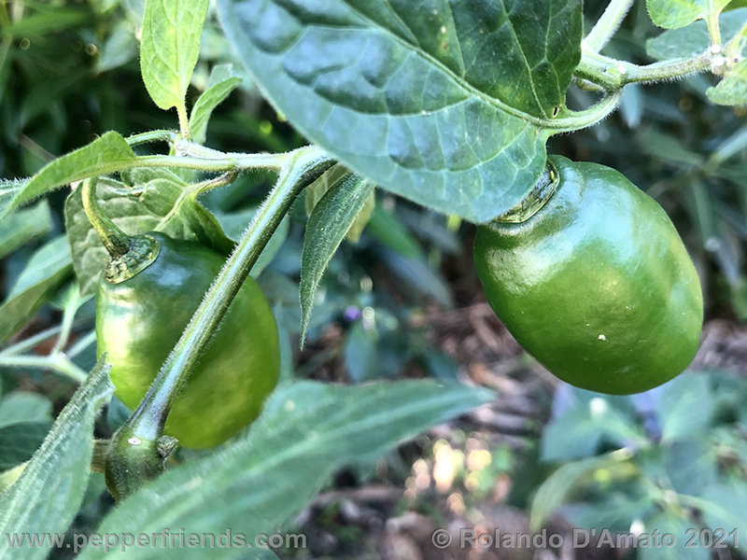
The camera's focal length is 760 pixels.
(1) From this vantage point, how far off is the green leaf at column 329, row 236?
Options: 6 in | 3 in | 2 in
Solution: 6 in
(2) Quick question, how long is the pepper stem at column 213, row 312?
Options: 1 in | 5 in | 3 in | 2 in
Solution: 3 in
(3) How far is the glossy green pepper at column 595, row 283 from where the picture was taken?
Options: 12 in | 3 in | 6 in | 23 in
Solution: 6 in
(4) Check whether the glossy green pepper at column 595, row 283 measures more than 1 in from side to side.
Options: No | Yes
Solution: Yes
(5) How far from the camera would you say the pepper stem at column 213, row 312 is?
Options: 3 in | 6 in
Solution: 6 in
